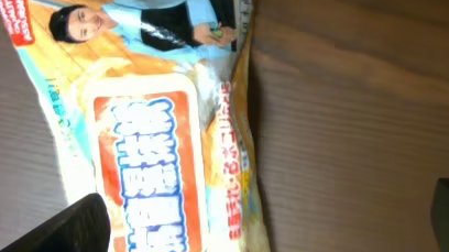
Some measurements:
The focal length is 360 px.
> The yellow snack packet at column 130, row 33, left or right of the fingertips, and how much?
left by 6 centimeters
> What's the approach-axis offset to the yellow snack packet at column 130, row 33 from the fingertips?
9 centimeters
